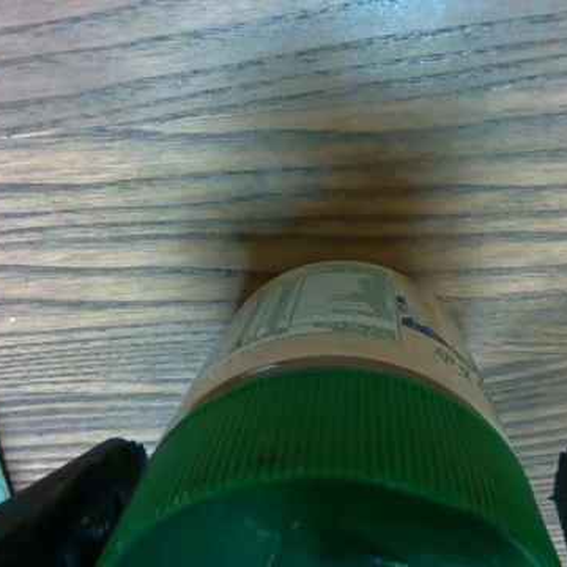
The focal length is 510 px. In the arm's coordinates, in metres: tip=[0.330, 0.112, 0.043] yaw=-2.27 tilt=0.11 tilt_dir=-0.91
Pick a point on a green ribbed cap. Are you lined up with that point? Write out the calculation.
Green ribbed cap: pixel (314, 424)
Where the gripper would land: (349, 350)
Offset right in the image ≈ -0.006 m
Offset up in the image ≈ 0.024 m (as if seen from straight overhead; perspective puts the point's pixel below the landing spot)
Image right, in the arm's axes = (cos(yaw), sin(yaw)) = (cos(-2.27), sin(-2.27)) = (-0.644, -0.765)
Image up, in the arm's axes = (-sin(yaw), cos(yaw)) = (0.765, -0.644)
Move = offset right × image right + offset up × image up = -0.006 × (-0.644, -0.765) + 0.024 × (0.765, -0.644) = (0.022, -0.011) m
Target = tip + move = (0.330, 0.112) + (0.022, -0.011) = (0.352, 0.101) m
Length of the move = √(0.022² + (-0.011)²) = 0.025 m
Lined up (within 0.02 m)? 0.025 ≥ 0.02, so no
